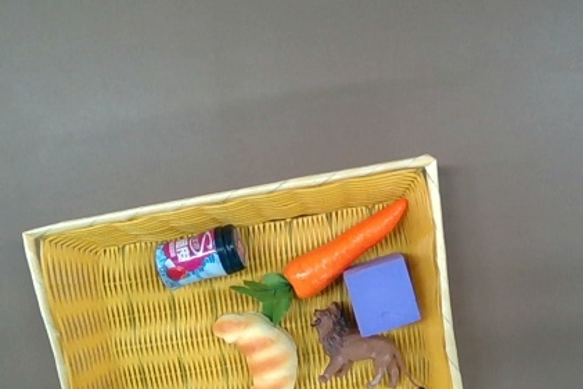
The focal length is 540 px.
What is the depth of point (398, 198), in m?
0.55
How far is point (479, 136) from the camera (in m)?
0.54
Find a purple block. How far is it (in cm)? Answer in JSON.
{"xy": [378, 284], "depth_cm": 50.2}
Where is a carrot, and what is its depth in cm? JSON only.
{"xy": [310, 273], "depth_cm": 52.1}
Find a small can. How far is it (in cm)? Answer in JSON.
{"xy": [209, 254], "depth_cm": 51.0}
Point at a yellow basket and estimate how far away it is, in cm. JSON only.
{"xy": [139, 356], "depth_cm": 57.4}
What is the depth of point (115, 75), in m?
0.54
